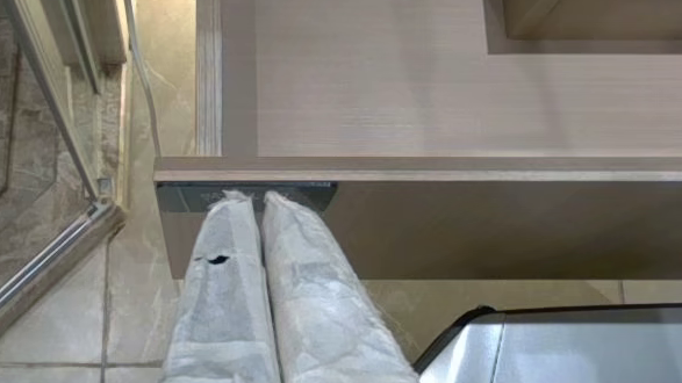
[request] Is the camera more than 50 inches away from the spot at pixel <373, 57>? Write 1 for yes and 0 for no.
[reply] 0
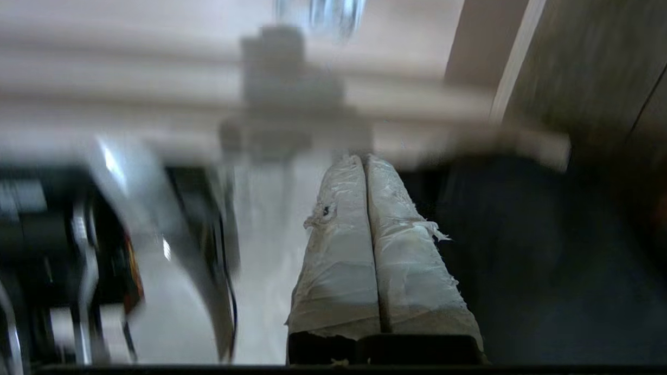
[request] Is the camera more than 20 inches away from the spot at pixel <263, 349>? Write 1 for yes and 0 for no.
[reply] 1
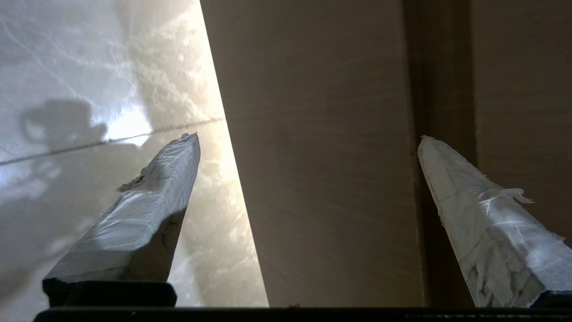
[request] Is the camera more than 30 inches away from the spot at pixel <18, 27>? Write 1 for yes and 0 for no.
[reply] 0
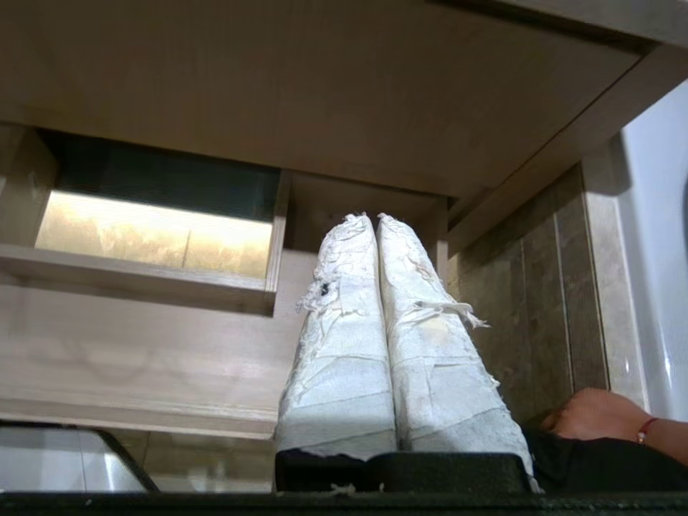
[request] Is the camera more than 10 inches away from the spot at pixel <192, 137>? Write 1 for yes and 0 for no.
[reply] 1
